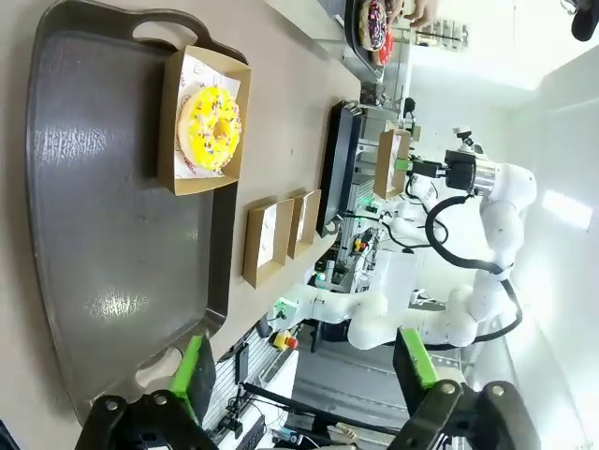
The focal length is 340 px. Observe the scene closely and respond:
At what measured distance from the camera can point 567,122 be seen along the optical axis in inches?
94.29

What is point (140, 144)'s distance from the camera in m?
0.294

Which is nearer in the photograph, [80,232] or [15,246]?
[15,246]

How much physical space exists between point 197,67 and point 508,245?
660 millimetres

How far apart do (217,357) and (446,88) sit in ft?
15.594

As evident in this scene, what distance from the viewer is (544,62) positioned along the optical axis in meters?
3.182

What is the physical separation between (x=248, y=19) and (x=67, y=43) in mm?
282

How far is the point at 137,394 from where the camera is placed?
0.331 meters

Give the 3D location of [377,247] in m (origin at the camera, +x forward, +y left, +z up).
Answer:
(3.017, -0.718, -0.170)

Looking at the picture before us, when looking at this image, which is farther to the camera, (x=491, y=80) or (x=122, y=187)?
(x=491, y=80)

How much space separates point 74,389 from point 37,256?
0.149 m

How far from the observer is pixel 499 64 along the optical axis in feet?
10.858

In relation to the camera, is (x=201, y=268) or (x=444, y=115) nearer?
(x=201, y=268)

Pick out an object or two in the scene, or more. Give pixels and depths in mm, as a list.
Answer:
- yellow donut (211, 127): 331 mm

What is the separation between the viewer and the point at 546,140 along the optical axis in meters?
2.926

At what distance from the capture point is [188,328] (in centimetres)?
44.6

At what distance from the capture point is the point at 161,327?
1.266ft

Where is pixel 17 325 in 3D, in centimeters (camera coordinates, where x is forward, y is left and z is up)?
(19.8, 22.8, -7.8)
